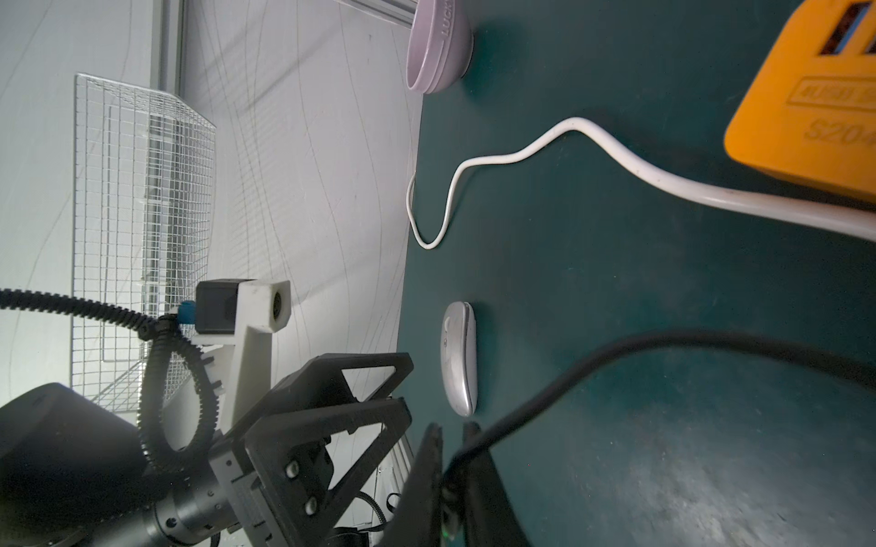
gripper-frame vertical shift to the orange USB hub (millimeters; positive means down) = -80
claw tip to the silver mouse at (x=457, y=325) distance (millimeters) = 227
required lateral move for the orange USB hub = right
depth at the orange USB hub (millimeters) = 96
